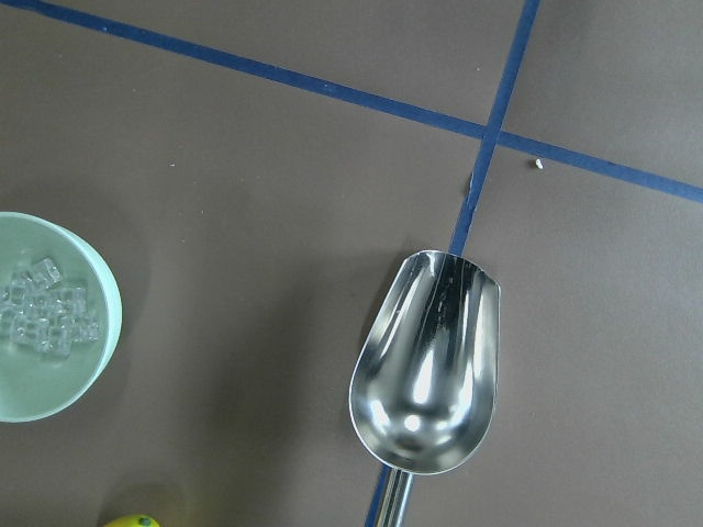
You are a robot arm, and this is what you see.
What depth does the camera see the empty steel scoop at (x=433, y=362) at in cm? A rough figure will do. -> 36 cm
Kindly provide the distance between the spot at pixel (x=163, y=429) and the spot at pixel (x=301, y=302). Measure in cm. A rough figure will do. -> 14 cm
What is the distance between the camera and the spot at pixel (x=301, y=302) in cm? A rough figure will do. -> 37 cm
